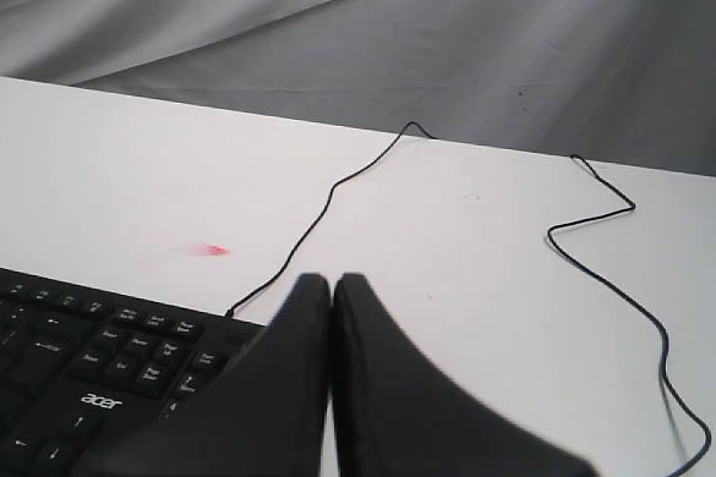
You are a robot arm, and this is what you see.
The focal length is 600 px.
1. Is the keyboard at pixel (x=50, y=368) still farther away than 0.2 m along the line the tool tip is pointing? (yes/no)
no
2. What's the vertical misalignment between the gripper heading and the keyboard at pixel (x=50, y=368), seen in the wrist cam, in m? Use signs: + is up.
-0.130
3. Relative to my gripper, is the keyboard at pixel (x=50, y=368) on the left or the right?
left
